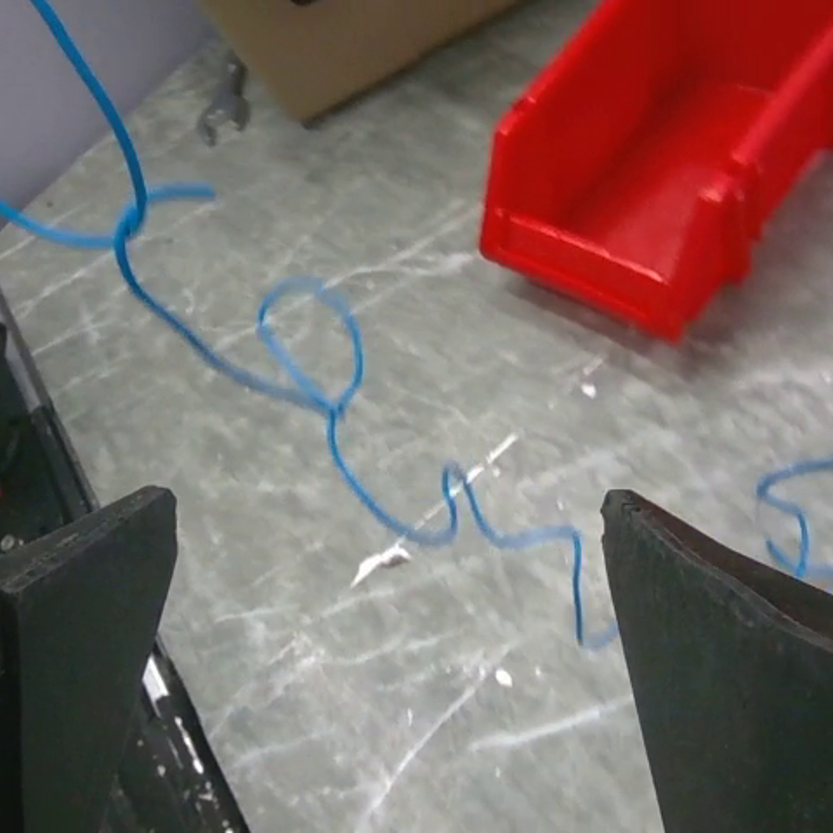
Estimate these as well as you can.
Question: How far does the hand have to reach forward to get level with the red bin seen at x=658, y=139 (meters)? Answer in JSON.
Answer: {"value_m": 0.311}

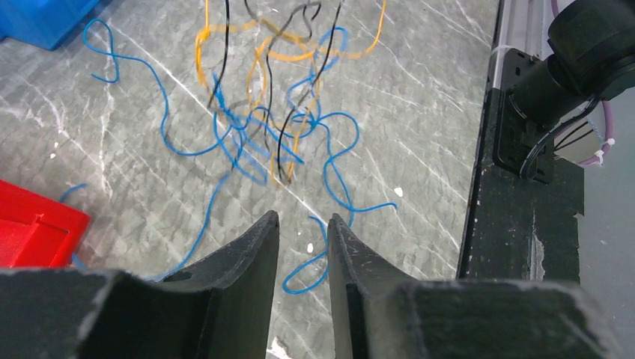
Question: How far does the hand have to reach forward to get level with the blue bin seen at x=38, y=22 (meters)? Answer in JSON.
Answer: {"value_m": 0.185}

